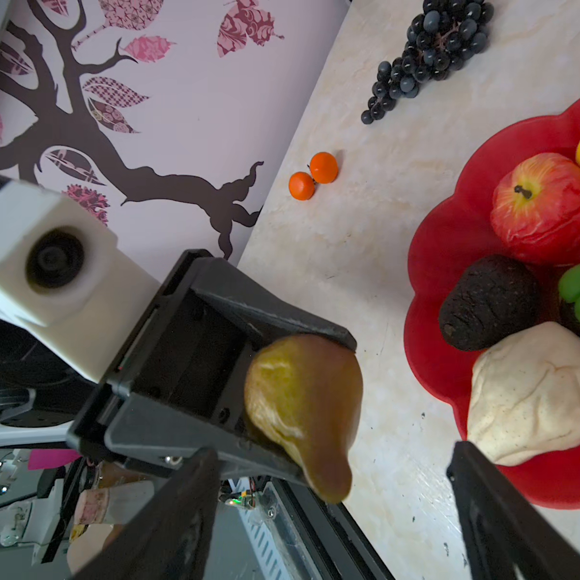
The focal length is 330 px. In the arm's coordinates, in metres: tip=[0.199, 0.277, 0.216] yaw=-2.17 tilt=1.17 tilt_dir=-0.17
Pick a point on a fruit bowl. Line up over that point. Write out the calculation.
Fruit bowl: pixel (567, 474)
Where the gripper would land: (528, 476)
Gap right in the picture ≈ 0.020 m
Gap up in the picture ≈ 0.001 m
Picture right, in the arm's axes = (cos(yaw), sin(yaw)) = (cos(-2.17), sin(-2.17)) = (-0.564, -0.826)
Picture up, in the arm's axes = (-sin(yaw), cos(yaw)) = (0.826, -0.564)
Move = gap right × picture right + gap up × picture up = 0.020 × (-0.564, -0.826) + 0.001 × (0.826, -0.564) = (-0.010, -0.017) m
New position = tip + move = (0.199, 0.277) + (-0.010, -0.017) = (0.189, 0.260) m
Length of the move = √((-0.010)² + (-0.017)²) = 0.01972 m
Lined up already (within 0.02 m)? 0.01972 < 0.02, so yes
